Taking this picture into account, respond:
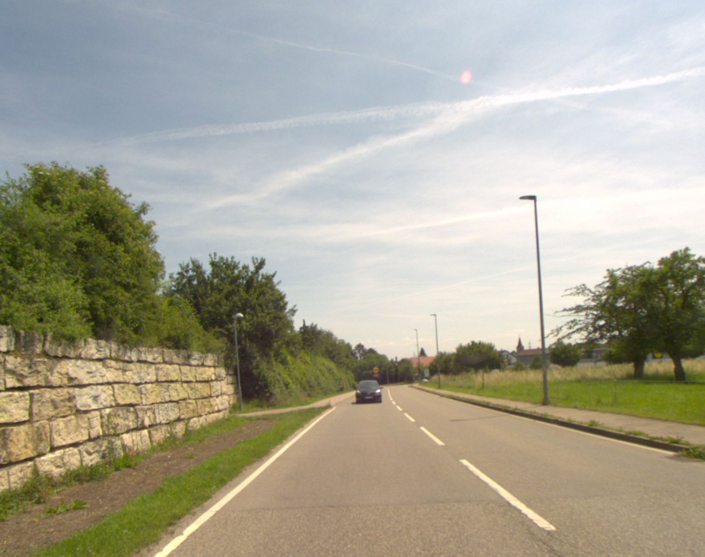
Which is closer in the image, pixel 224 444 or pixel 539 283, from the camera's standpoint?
pixel 224 444

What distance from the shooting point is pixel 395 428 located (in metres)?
15.0

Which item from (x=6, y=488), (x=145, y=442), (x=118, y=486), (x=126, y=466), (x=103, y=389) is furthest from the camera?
(x=145, y=442)

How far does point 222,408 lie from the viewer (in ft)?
54.4

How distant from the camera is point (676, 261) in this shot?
26.4m

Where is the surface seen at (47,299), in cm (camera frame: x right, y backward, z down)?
(-540, -847, 41)

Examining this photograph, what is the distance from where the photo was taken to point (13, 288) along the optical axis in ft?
25.6

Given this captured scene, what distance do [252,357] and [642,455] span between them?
67.2ft

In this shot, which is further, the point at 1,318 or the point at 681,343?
the point at 681,343

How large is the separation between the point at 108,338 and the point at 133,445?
2.47 metres

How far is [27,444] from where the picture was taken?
6.82 metres

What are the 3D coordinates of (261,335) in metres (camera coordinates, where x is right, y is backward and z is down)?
(-5.23, -26.84, 3.29)

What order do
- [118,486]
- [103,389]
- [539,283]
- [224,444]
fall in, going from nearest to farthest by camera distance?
[118,486] → [103,389] → [224,444] → [539,283]

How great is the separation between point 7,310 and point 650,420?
557 inches

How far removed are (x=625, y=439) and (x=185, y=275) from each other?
24152 mm

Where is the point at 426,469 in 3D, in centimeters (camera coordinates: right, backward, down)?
(131, -804, 342)

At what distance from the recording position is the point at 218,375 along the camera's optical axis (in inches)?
657

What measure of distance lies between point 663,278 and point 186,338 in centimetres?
2423

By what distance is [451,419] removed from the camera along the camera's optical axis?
17.3 meters

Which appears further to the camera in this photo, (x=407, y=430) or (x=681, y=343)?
(x=681, y=343)

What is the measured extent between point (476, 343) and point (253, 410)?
57.7 metres

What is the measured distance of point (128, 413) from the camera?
33.4ft

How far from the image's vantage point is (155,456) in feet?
33.9
